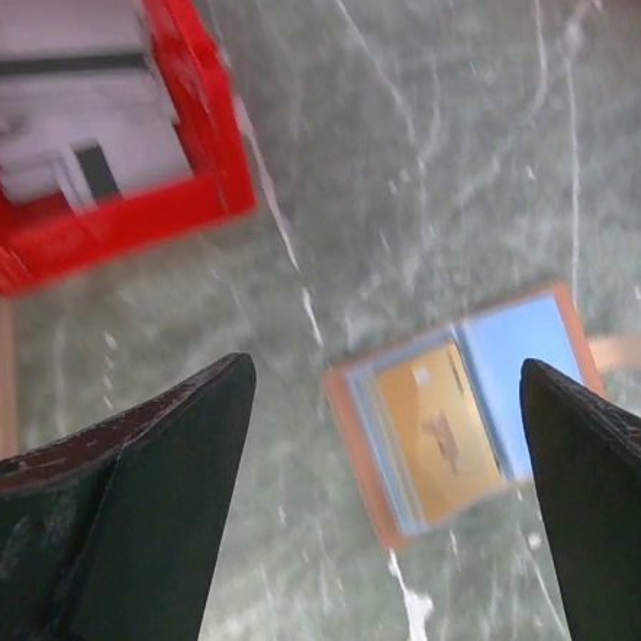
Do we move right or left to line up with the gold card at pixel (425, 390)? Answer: Right.
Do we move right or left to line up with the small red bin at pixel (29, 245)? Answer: Left.
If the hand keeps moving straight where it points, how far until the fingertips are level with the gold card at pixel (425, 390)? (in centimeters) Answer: 8 centimeters.
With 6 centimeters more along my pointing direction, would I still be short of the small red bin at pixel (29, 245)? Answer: Yes.
